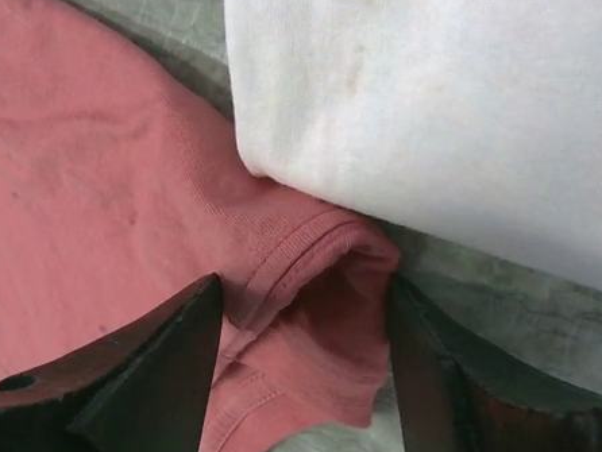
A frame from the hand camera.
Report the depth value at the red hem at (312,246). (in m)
Approximately 0.127 m.
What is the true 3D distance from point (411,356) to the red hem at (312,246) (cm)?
I get 3.7 cm.
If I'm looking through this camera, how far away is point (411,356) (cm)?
The camera is 10.3 cm from point (411,356).
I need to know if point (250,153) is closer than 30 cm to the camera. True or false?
True.
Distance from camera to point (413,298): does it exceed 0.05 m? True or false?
True.
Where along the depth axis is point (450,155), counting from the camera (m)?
Roughly 0.098 m.
